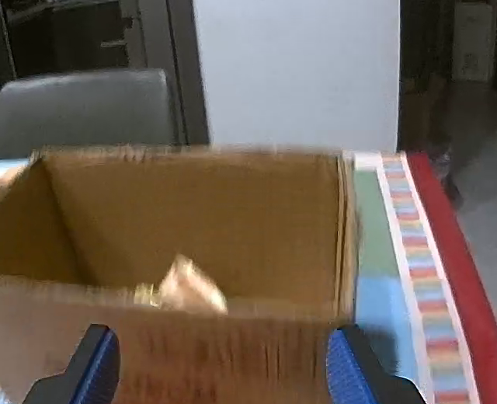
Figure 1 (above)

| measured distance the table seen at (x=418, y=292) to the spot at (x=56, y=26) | 360 cm |
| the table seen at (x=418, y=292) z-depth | 41 cm |
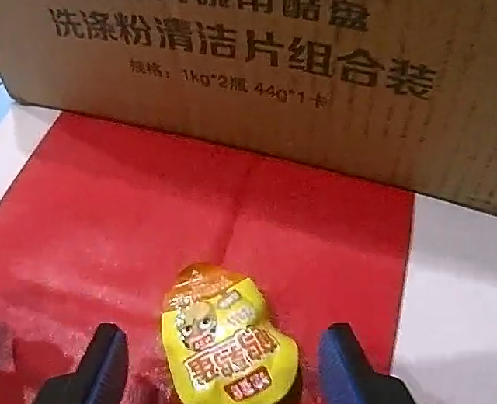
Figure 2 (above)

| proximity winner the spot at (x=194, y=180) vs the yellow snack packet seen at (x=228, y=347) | the yellow snack packet seen at (x=228, y=347) |
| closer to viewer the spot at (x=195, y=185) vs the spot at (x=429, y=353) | the spot at (x=429, y=353) |
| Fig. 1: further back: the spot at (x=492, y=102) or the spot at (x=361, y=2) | the spot at (x=492, y=102) |
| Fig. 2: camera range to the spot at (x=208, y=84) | 16 cm |
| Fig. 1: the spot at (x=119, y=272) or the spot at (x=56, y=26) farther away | the spot at (x=56, y=26) |
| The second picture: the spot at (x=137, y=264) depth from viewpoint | 16 cm |
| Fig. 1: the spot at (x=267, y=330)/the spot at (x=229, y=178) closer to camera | the spot at (x=267, y=330) |
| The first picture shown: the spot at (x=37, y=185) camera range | 34 cm |
